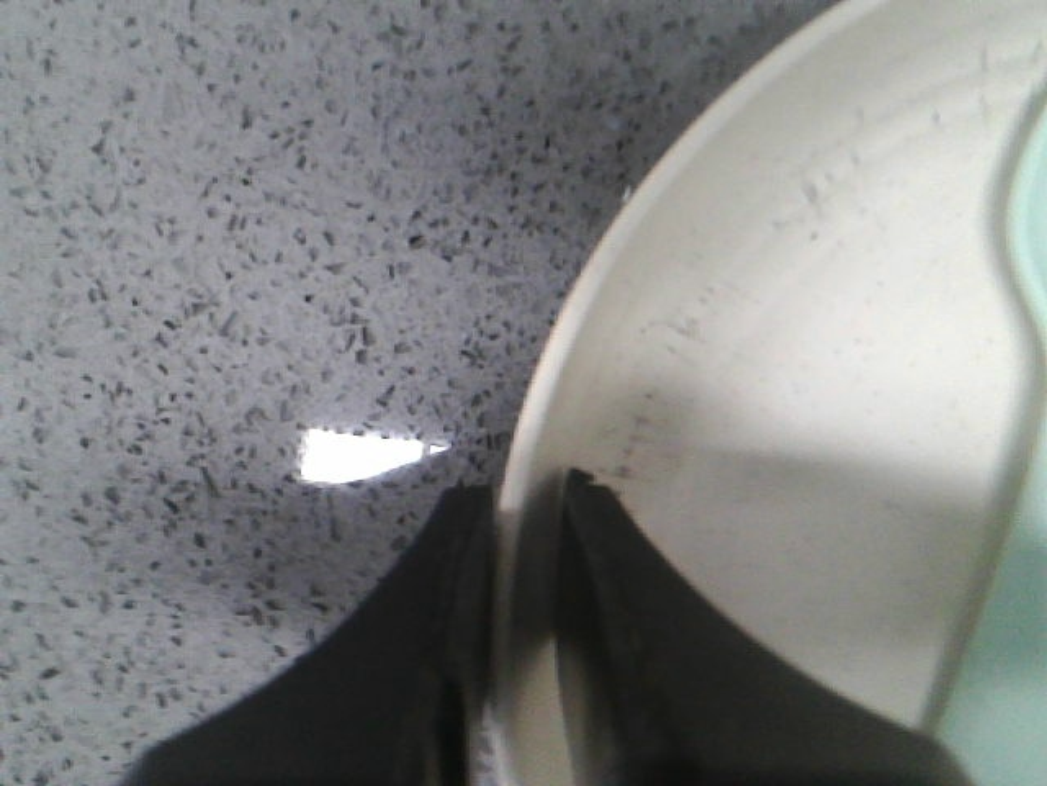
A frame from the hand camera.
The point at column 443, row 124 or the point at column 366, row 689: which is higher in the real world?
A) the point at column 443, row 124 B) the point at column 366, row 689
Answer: B)
